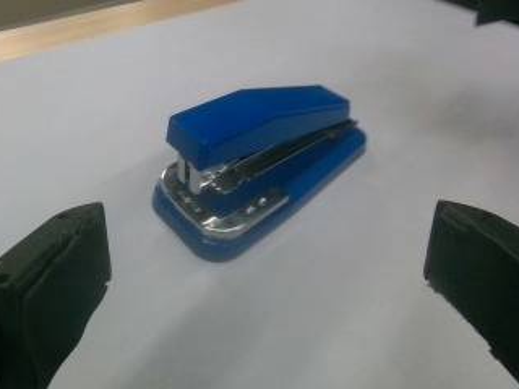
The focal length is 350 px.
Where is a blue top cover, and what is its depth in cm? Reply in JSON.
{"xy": [245, 122], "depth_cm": 14.2}
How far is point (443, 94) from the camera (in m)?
0.280
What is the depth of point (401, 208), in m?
0.195
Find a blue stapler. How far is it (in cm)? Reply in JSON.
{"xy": [265, 141], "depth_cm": 15.5}
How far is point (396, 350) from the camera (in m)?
0.142
